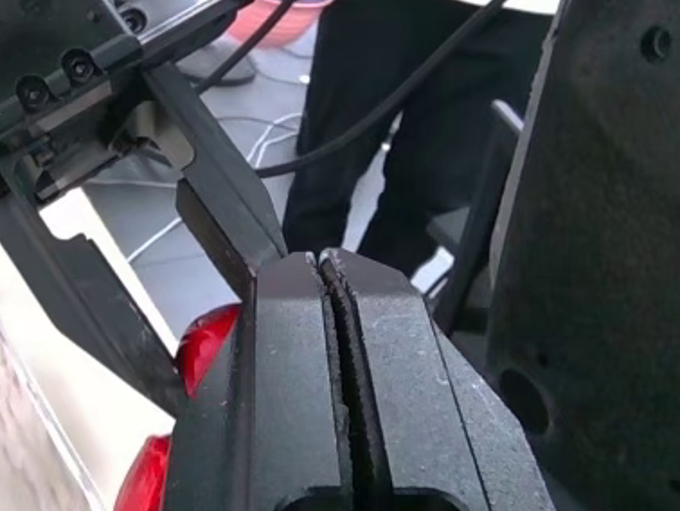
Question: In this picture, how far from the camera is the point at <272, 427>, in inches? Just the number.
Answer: 2.4

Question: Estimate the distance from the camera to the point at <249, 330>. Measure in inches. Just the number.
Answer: 2.9

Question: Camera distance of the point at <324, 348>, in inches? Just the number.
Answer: 2.8

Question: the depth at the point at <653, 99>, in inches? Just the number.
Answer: 9.4

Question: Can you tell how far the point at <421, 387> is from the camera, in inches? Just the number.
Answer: 2.7

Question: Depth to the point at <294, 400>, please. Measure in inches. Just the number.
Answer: 2.5

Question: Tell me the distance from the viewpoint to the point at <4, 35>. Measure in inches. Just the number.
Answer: 5.0

